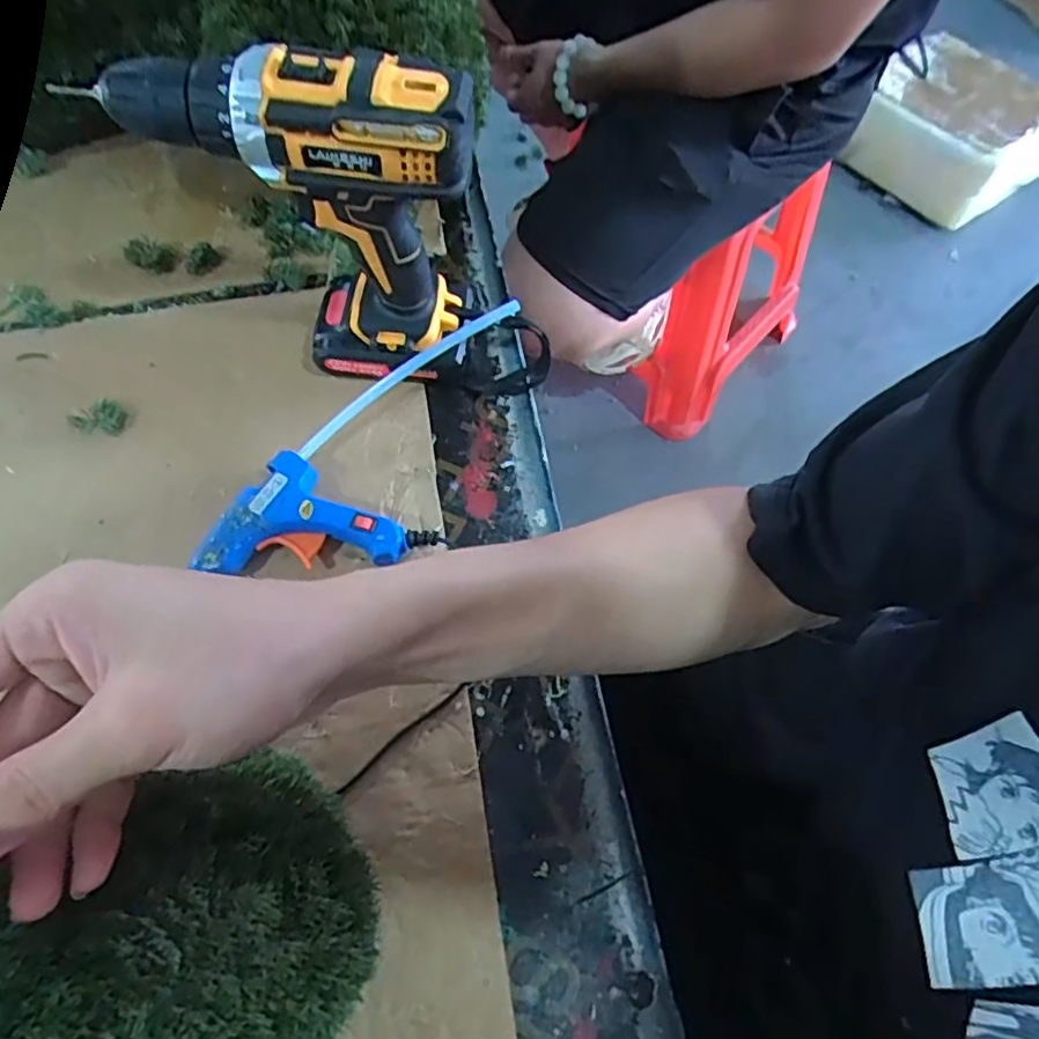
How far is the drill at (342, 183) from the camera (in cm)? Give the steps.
Endpoints: (46, 89), (473, 89)
Physical size: about 26.4 cm
Apparent size = 473 - 46 = 427 px
Focal length: about 720 px
Depth = focal length * physical size / apparent size = 720 * 26.4 / 427 = 44.5 cm
